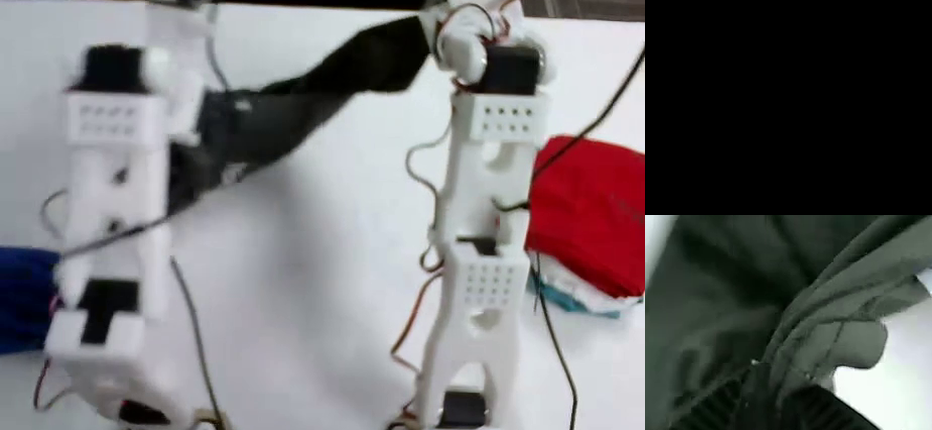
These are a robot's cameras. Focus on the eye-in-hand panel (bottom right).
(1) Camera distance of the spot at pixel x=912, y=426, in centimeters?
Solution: roughly 27.3 cm
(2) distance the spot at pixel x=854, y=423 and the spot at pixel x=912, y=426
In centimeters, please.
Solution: roughly 17.9 cm
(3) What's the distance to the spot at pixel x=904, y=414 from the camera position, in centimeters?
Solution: roughly 27.3 cm
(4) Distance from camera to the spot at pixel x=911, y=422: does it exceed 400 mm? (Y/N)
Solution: N
